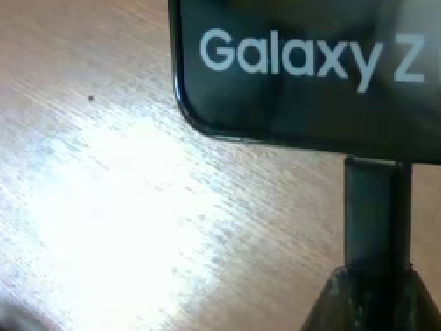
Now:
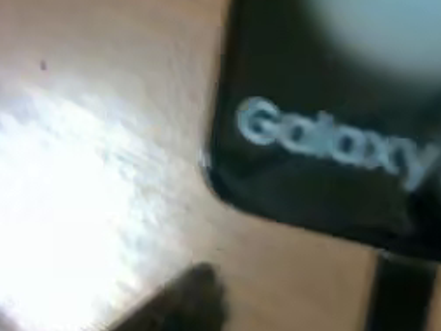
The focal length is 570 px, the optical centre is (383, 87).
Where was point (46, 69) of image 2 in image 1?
[93, 101]
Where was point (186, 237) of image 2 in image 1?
[219, 267]
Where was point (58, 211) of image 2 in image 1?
[105, 236]
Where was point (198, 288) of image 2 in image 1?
on the gripper
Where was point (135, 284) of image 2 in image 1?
[173, 310]
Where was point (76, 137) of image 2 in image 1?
[120, 167]
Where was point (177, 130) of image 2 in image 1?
[210, 163]
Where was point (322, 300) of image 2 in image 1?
out of view
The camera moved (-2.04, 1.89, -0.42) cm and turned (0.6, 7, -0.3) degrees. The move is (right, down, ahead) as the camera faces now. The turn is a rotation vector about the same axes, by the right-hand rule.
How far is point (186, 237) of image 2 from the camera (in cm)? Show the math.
Same point in image 1: (219, 267)
Lens distortion: small
Without the rotation = (219, 267) rotated by (-0.6, -7, 0.3) degrees = (139, 281)
Shift in x = 139 - 186 = -47 px
Pixels from centre = 139 - 383 = -244 px
Depth = (focal length · move right - pixels from centre · move ahead) / shift = (570 · (-2.04) - (-244) · (-0.42)) / (-47) = (-1162.8 - 102.48) / (-47) = -1265.28 / (-47) = 26.9 cm
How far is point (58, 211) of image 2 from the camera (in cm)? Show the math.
Same point in image 1: (105, 236)
Lens distortion: small
Without the rotation = (105, 236) rotated by (-0.6, -7, 0.3) degrees = (11, 252)
Shift in x = 11 - 58 = -47 px
Pixels from centre = 11 - 383 = -372 px
Depth = (focal length · move right - pixels from centre · move ahead) / shift = (570 · (-2.04) - (-372) · (-0.42)) / (-47) = (-1162.8 - 156.24) / (-47) = -1319.04 / (-47) = 28.1 cm
